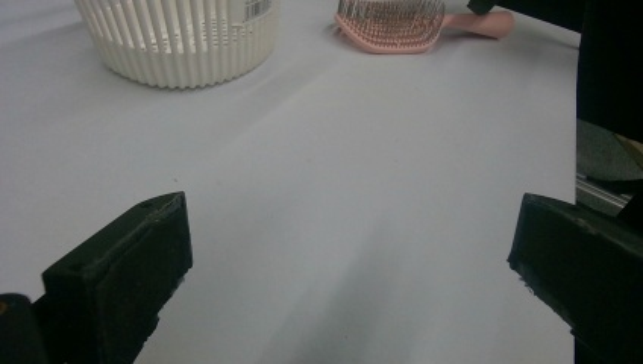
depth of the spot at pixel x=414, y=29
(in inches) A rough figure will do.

14

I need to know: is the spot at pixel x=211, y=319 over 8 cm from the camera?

yes

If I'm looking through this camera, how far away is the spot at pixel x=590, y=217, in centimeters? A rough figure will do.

7

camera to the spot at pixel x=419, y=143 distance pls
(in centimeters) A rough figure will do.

25

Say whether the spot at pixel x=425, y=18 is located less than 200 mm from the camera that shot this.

no

